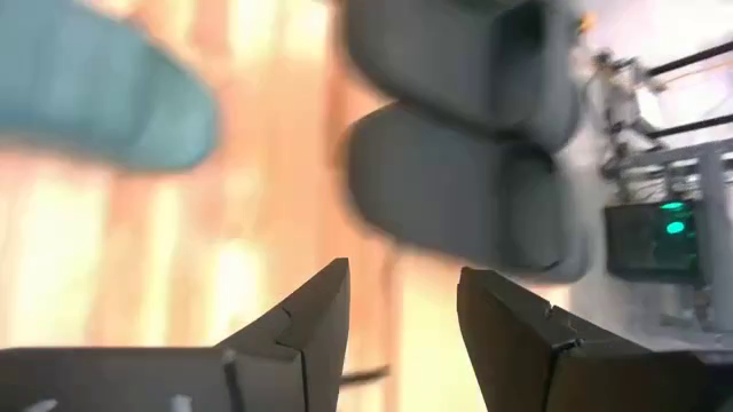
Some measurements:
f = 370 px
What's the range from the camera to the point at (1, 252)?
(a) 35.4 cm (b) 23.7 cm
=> b
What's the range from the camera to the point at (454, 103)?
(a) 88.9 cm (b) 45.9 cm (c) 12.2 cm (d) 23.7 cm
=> d
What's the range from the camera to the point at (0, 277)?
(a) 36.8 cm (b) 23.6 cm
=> b
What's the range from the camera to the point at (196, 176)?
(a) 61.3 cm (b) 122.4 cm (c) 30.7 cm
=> c
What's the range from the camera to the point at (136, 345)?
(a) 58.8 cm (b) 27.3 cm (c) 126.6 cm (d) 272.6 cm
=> b
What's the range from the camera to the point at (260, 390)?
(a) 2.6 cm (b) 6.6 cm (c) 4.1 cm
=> c
